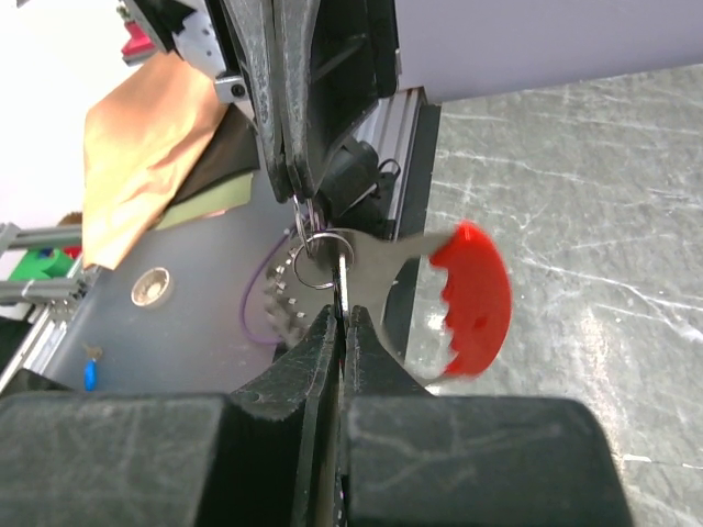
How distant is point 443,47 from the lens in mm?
649

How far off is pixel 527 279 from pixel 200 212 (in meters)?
0.519

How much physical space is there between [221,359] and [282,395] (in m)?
0.492

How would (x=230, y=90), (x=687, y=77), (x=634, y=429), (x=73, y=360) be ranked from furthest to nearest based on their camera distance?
(x=73, y=360), (x=687, y=77), (x=634, y=429), (x=230, y=90)

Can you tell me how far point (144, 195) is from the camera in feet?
2.397

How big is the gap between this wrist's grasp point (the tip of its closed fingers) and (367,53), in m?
0.098

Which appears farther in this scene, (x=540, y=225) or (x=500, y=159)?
(x=500, y=159)

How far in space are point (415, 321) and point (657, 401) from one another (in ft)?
0.756

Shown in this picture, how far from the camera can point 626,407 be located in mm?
368

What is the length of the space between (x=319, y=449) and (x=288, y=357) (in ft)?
0.124

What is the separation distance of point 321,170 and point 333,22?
0.069 metres

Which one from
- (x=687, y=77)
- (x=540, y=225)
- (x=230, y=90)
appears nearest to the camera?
(x=230, y=90)

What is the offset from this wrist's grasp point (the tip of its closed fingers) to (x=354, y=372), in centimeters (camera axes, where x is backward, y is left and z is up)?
(6.1, -0.4, -0.4)

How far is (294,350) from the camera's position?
0.334 feet

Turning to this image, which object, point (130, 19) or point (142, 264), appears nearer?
point (142, 264)

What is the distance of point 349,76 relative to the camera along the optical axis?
16.2cm

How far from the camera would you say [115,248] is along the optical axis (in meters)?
0.678

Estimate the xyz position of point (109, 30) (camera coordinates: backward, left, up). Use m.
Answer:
(-1.240, 0.727, 0.671)

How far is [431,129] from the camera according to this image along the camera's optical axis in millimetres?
660

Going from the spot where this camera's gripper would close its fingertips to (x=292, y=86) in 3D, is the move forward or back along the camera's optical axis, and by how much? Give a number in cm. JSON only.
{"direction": "back", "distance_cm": 3.5}

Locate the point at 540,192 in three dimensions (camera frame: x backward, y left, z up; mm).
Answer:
(-524, -221, 84)

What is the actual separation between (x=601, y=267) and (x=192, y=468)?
19.38 inches

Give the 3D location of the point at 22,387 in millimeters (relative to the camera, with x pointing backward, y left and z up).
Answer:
(-601, 474, -177)

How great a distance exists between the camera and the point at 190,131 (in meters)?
0.789

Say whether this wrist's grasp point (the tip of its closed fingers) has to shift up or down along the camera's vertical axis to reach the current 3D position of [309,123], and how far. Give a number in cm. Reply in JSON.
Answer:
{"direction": "up", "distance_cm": 5.6}

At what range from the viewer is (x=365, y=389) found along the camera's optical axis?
7.9cm
